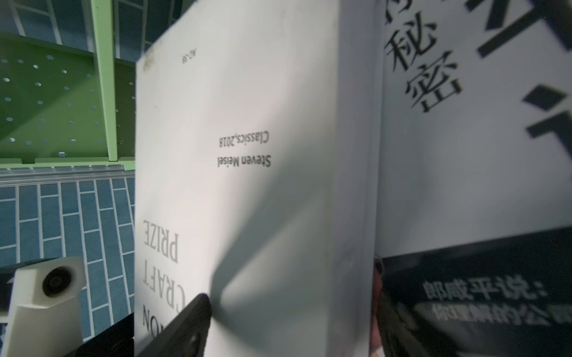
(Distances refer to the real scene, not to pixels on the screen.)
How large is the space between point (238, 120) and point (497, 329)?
0.386 feet

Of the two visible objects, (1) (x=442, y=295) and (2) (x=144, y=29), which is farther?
(2) (x=144, y=29)

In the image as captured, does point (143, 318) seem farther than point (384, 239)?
Yes

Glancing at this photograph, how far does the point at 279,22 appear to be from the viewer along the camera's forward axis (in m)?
0.07

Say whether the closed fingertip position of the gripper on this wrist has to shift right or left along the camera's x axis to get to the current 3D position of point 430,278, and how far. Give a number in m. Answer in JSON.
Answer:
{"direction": "right", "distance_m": 0.057}

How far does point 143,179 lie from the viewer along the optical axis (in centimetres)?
14.6

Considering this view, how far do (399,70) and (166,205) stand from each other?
0.14 metres

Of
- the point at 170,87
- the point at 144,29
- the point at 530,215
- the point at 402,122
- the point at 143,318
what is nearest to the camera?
the point at 530,215

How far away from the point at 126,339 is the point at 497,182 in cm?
27.8

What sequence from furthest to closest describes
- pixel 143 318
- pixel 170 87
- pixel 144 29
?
1. pixel 144 29
2. pixel 143 318
3. pixel 170 87

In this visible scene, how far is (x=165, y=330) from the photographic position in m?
0.07

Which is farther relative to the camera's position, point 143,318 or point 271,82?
point 143,318

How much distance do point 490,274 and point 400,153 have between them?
49 millimetres

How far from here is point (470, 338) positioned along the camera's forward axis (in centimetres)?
7.3

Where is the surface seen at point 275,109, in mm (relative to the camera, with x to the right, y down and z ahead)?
(-5, -27, 74)

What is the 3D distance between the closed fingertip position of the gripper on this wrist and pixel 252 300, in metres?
0.02

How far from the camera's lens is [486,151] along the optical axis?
0.07 m

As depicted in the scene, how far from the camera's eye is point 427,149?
7.9 centimetres

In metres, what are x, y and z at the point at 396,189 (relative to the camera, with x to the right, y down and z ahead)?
(0.046, 0.001, 0.089)

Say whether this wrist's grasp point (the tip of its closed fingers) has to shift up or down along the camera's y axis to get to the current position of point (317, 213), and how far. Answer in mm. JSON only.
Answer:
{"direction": "up", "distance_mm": 42}

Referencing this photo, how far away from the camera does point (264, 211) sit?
78 mm

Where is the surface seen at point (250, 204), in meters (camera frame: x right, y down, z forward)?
(-0.016, 0.007, 0.082)

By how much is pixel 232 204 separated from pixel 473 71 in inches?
3.90

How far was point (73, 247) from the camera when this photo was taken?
606 mm

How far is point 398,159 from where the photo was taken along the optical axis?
3.42 inches

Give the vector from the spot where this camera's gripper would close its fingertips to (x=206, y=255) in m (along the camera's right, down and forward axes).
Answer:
(-0.040, -0.019, 0.004)
